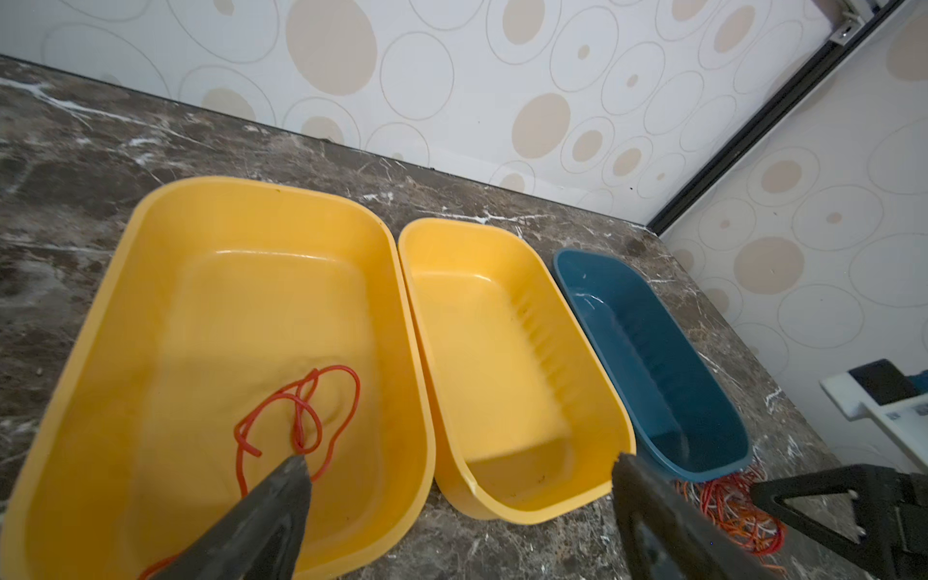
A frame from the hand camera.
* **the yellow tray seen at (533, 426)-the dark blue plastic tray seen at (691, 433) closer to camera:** the yellow tray
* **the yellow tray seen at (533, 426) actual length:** 25.1 centimetres
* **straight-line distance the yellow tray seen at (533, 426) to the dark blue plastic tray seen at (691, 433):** 20.1 centimetres
